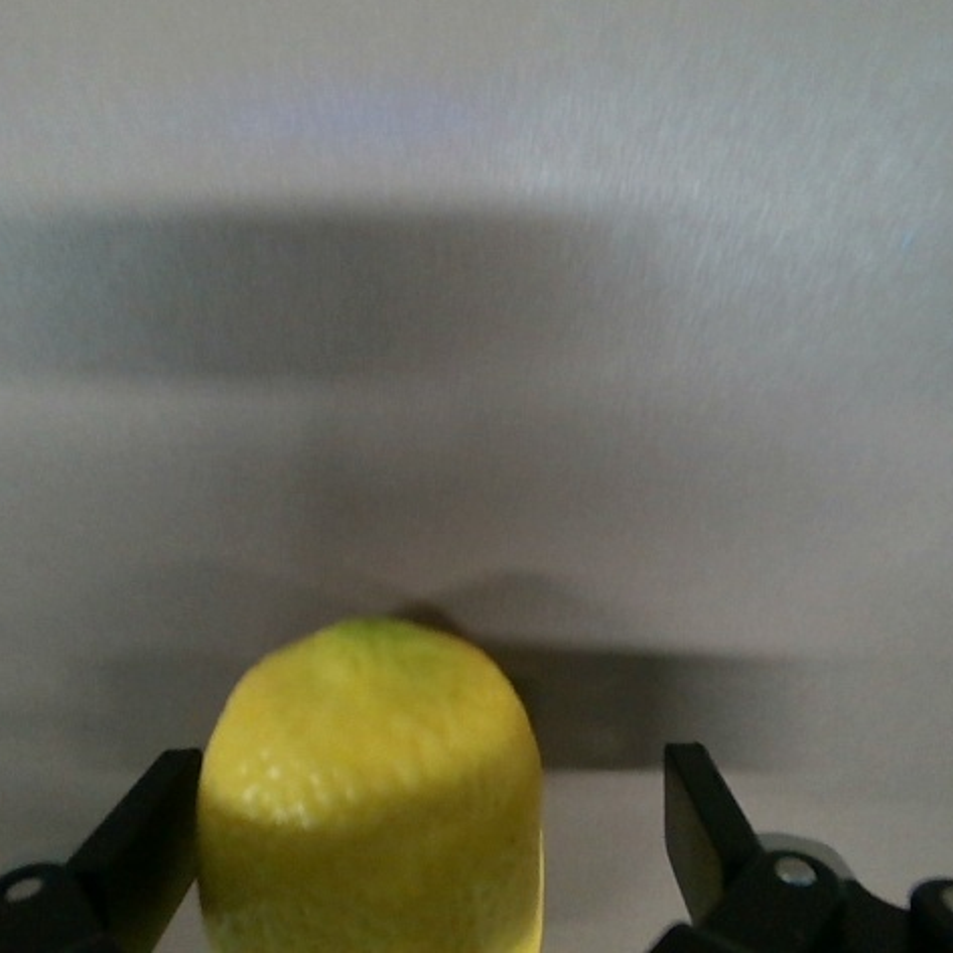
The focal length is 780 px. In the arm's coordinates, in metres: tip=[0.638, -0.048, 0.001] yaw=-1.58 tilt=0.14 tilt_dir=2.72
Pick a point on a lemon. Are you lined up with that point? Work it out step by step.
Lemon: pixel (375, 802)
Spot straight below the gripper: (437, 756)
Error right in the picture ≈ -0.004 m
Error up in the picture ≈ 0.020 m (as if seen from straight overhead; perspective puts the point's pixel below the landing spot)
Picture right, in the arm's axes = (cos(yaw), sin(yaw)) = (cos(-1.58), sin(-1.58)) = (-0.009, -1.000)
Picture up, in the arm's axes = (-sin(yaw), cos(yaw)) = (1.000, -0.009)
Move = error right × picture right + error up × picture up = -0.004 × (-0.009, -1.000) + 0.020 × (1.000, -0.009) = (0.020, 0.004) m
Target = tip + move = (0.638, -0.048) + (0.020, 0.004) = (0.658, -0.044) m
Distance to move = √(0.020² + 0.004²) = 0.02040 m
Lined up (within 0.02 m)? 0.02040 ≥ 0.02, so no
